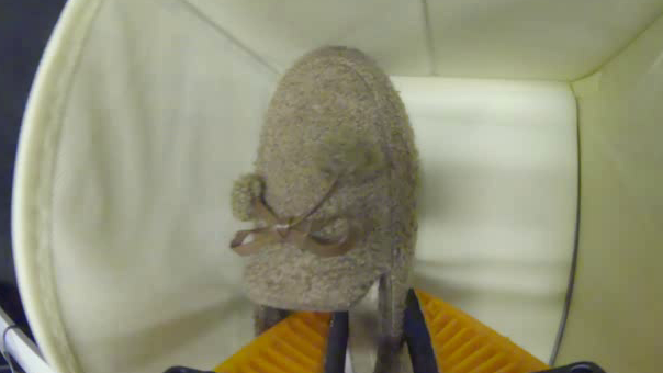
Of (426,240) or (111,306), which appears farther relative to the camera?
(426,240)

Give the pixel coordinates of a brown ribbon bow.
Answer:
[291, 234]

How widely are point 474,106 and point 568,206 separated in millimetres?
88

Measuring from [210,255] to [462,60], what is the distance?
0.576 feet

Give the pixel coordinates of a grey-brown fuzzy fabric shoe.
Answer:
(332, 179)

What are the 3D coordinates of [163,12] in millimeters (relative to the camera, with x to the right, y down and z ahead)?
(-71, -75, 113)

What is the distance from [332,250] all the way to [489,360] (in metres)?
0.064

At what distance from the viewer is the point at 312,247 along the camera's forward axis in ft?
0.395

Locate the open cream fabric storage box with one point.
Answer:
(132, 102)

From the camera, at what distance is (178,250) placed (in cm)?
14.6

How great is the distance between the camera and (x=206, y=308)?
0.543 feet

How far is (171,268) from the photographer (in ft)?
0.465

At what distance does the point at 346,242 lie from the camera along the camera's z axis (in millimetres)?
116

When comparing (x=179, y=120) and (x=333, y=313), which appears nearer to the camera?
(x=333, y=313)

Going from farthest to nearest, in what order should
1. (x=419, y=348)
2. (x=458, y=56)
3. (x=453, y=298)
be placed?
(x=453, y=298) → (x=458, y=56) → (x=419, y=348)

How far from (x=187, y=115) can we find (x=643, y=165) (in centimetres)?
19.7

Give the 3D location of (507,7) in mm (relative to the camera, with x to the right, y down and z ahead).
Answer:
(66, -78, 106)

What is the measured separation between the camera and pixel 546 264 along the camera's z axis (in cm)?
16.9

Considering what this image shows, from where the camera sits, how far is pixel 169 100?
131 mm

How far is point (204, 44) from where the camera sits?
0.144 metres
